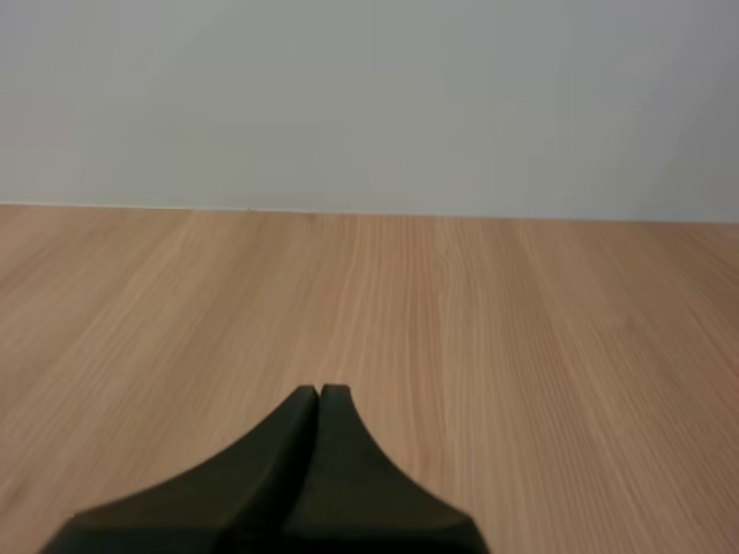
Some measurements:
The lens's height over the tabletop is 22.4 cm.
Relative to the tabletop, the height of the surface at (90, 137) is 8.0 cm.
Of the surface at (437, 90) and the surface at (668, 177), the surface at (437, 90) is higher.
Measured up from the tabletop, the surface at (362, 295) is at 0.0 cm.
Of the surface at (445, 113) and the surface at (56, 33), the surface at (445, 113) is lower.
